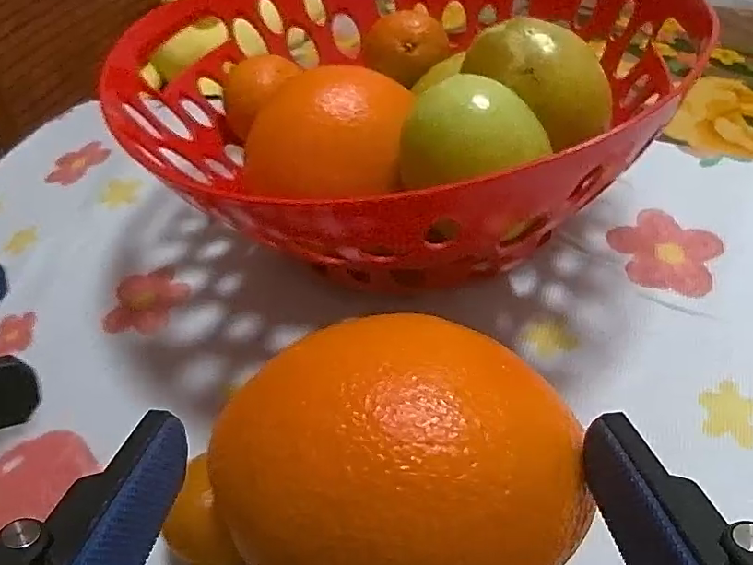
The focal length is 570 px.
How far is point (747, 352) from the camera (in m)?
0.184
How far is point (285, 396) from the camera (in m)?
0.118
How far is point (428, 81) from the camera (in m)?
0.260
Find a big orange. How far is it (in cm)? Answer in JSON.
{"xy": [396, 474], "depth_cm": 10.3}
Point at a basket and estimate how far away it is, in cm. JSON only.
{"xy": [442, 237], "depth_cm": 16.0}
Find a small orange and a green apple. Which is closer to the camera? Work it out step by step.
Small orange: at (252, 83), depth ≈ 24.7 cm
Green apple: at (468, 124), depth ≈ 16.6 cm
Compare the depths: 16.6 < 24.7
Answer: green apple
